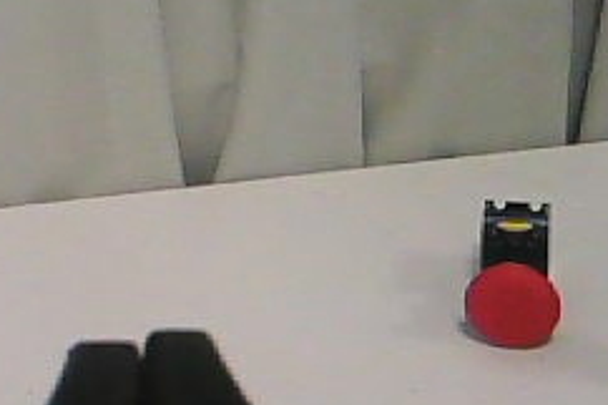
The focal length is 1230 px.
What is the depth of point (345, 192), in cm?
67.5
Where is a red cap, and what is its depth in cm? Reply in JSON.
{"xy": [513, 305], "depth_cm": 51.1}
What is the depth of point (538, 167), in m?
0.68
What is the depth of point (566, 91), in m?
0.69
